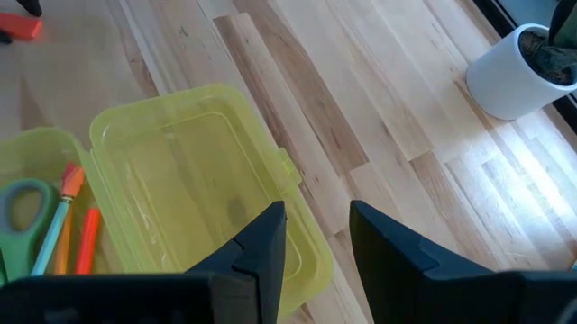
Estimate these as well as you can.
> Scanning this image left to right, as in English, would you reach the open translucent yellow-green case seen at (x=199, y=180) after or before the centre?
before
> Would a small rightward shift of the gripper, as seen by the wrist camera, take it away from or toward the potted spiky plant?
toward
